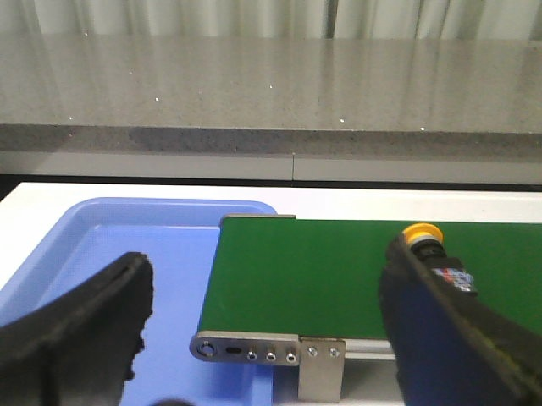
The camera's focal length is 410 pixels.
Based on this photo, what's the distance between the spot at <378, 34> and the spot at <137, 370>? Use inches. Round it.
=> Just about 40 inches.
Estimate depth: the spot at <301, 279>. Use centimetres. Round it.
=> Looks like 36 centimetres.
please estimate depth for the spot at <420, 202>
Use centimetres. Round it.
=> Maybe 59 centimetres.
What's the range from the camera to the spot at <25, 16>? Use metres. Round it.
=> Estimated at 1.12 metres.
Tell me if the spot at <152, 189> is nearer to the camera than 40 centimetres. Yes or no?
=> No.
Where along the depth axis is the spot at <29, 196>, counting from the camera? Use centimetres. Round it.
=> Somewhere near 60 centimetres.
